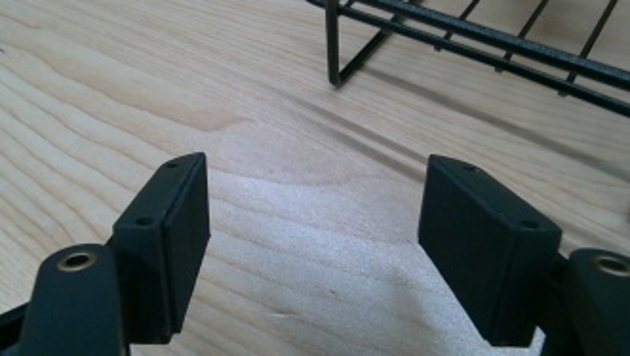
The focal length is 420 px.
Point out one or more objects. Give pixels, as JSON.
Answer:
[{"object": "wire rack", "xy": [488, 33]}]

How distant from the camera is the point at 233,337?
0.374ft

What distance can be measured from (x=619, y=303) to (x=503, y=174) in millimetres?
84

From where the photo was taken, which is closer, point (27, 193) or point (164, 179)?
point (164, 179)

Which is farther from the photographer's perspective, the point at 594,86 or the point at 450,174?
the point at 594,86

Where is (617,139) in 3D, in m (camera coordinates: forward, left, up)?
(0.147, -0.101, 0.013)

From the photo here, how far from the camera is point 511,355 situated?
111mm

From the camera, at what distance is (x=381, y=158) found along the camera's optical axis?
5.77 inches

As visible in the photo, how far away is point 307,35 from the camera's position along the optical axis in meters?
0.19

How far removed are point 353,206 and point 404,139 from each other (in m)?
0.03

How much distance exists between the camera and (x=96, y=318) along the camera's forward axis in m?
0.05

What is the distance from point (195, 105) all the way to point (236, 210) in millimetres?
54

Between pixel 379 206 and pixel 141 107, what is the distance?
10.4cm

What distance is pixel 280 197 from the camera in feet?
0.46

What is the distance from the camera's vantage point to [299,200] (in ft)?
0.45

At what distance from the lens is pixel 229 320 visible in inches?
4.60

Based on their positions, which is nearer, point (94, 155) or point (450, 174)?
point (450, 174)

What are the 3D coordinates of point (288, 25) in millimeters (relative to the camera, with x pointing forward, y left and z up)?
(191, 13, 71)
